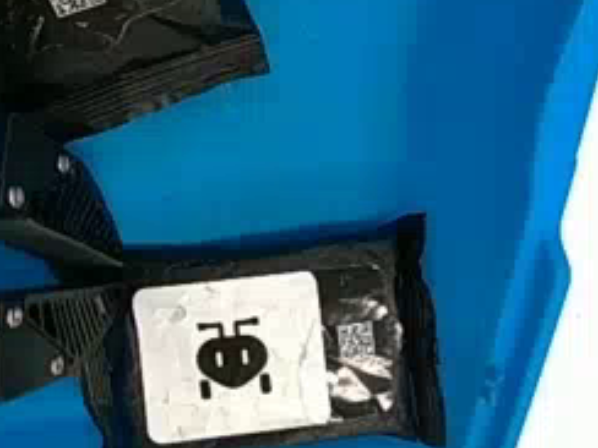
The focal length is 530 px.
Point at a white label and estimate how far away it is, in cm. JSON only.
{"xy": [285, 358], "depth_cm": 18.9}
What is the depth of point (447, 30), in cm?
17.6
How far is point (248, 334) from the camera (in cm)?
18.6
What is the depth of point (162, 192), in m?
0.193
